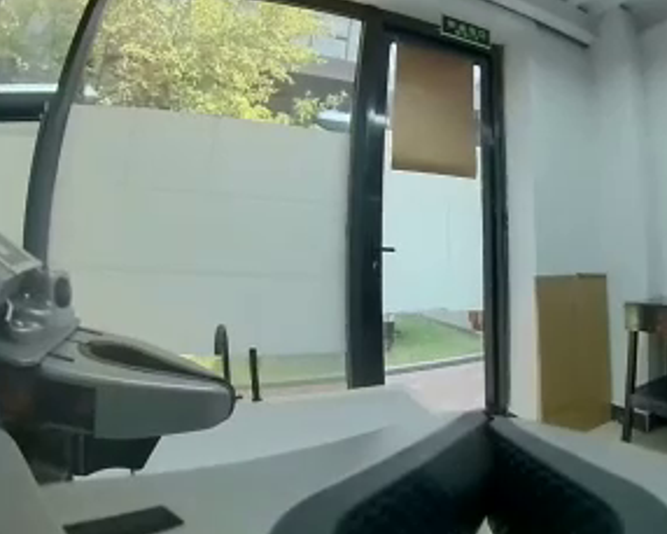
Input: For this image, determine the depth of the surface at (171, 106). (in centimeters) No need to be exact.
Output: 186 centimeters
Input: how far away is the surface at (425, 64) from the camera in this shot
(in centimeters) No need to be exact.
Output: 198 centimeters
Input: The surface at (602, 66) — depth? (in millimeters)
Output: 1676 millimeters
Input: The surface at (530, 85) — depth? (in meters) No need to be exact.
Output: 1.73 meters
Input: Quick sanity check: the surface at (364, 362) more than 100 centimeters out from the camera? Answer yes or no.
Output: Yes
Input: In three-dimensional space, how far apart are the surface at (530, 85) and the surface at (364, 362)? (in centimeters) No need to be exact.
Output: 191 centimeters
